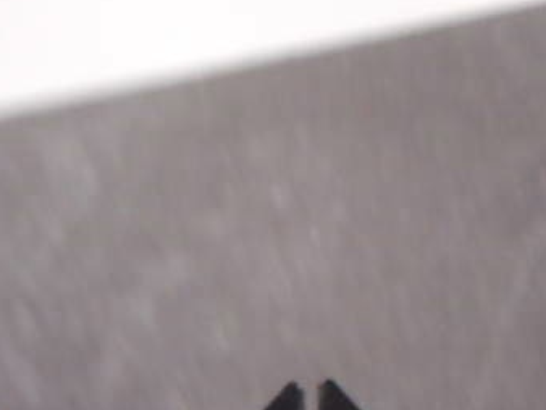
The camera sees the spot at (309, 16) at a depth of 67.1 centimetres.
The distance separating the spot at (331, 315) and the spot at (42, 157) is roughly 35.6 centimetres.
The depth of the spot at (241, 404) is 31.8 centimetres.
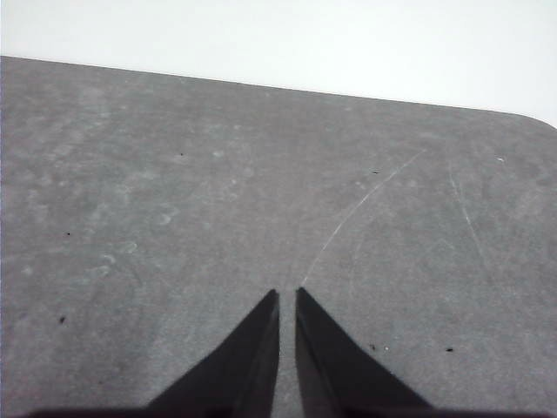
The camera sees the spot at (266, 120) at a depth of 55.3 centimetres.
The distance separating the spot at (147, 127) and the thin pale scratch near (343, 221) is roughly 27.7 centimetres.
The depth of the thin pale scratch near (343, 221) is 36.9 centimetres.
